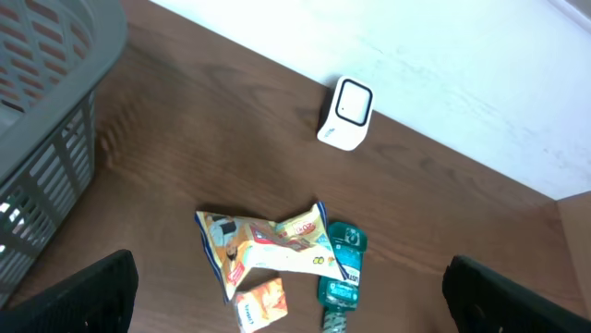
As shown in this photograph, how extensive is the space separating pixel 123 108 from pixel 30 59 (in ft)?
0.61

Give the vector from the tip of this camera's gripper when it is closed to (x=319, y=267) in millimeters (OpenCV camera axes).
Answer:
(31, 108, 328)

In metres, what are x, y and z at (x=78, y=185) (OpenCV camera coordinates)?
(-0.253, 0.021, 0.343)

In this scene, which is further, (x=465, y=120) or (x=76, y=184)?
(x=465, y=120)

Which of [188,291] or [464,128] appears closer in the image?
[188,291]

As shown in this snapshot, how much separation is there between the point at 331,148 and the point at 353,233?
184 millimetres

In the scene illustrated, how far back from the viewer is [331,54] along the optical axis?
0.60 meters

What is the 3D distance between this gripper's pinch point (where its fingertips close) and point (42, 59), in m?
0.33

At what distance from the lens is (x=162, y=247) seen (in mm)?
416

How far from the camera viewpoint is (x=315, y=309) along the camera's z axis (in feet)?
1.56

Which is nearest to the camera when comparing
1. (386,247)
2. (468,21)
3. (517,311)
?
(517,311)

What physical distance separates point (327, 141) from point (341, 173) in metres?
0.07

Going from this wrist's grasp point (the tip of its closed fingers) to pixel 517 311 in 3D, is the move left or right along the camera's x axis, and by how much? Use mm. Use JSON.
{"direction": "right", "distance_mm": 52}

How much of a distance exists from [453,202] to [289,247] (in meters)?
0.49

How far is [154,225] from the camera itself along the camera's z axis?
1.387 ft

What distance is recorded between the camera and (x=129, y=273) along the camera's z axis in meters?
0.09

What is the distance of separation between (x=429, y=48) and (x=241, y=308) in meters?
0.54

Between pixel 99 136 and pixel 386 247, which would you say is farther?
pixel 386 247

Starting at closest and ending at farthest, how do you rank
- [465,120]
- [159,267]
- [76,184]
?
1. [76,184]
2. [159,267]
3. [465,120]

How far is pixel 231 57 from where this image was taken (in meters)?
0.59

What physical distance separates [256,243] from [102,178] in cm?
23.8

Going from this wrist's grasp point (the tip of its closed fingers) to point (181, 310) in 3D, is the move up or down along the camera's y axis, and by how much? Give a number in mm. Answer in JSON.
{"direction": "down", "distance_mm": 157}

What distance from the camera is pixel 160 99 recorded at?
49.8cm

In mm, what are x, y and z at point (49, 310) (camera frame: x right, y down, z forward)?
(-49, 28, 58)

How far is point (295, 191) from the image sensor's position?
0.54 metres

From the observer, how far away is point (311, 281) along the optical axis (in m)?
0.49

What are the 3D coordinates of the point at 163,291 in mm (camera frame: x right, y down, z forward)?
(-178, 166, 397)
